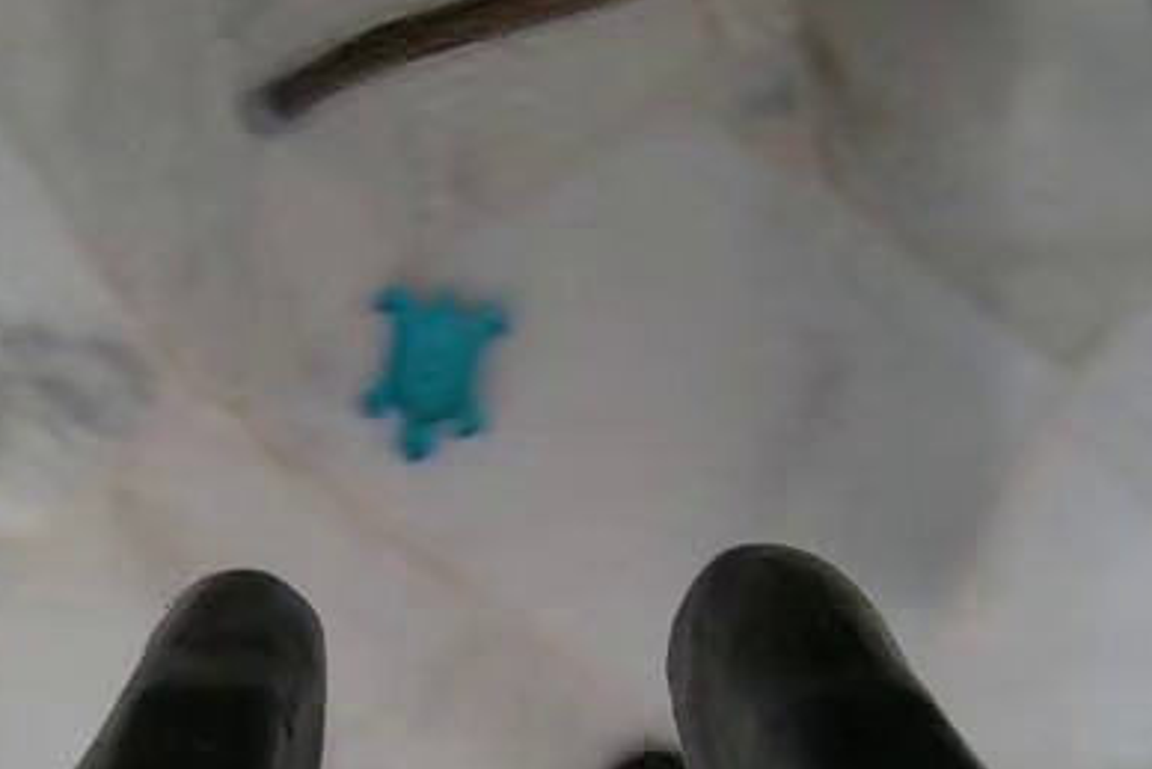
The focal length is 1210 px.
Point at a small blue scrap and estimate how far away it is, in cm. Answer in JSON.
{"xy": [432, 366], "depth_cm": 61.8}
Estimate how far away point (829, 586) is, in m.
0.10
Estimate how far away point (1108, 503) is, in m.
0.63
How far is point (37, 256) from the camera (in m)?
0.65
